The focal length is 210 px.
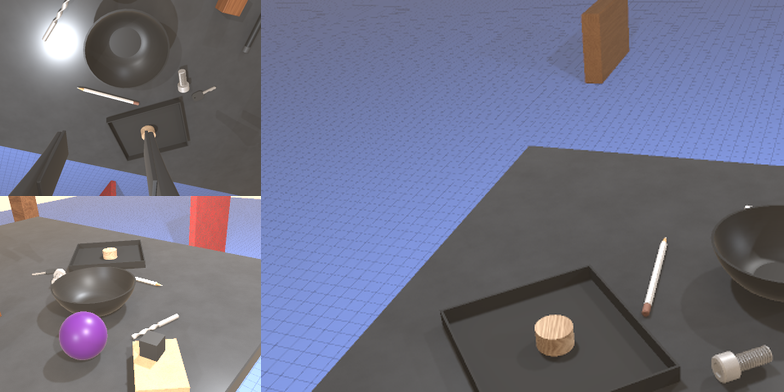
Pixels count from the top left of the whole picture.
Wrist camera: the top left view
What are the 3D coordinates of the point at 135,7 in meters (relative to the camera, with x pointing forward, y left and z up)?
(0.366, -0.009, 0.159)

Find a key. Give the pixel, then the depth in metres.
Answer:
(200,94), 0.496 metres

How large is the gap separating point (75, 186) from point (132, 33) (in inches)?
68.37

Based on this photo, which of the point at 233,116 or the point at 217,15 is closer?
the point at 217,15

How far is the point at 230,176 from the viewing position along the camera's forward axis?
75.2 centimetres

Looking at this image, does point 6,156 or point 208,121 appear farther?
point 6,156

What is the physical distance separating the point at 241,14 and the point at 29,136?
1.824 ft

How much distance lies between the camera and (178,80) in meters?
0.47

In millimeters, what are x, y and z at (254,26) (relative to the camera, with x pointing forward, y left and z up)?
(400, -239, 138)

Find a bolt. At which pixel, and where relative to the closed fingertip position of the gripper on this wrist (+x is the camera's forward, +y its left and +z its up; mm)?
(182,81), offset (335, -127, 59)

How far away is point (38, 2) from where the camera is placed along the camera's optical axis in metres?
0.35

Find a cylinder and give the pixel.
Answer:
(147, 128)

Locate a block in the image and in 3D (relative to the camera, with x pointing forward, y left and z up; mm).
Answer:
[231,6], at (346, -168, 151)

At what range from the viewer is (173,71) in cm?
45.4

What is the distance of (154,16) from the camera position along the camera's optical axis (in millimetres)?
378

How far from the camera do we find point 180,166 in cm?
68.4

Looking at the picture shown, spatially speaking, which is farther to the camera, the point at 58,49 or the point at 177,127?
the point at 177,127

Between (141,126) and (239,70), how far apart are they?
0.887 feet

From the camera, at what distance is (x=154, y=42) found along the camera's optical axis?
1.280 feet

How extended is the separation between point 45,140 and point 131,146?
0.773 ft

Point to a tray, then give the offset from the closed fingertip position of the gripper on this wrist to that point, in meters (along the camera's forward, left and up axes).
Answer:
(155,117), offset (0.417, -0.077, -0.026)

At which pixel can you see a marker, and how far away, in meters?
[252, 35], 0.407 meters

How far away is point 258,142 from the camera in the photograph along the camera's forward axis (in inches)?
25.18
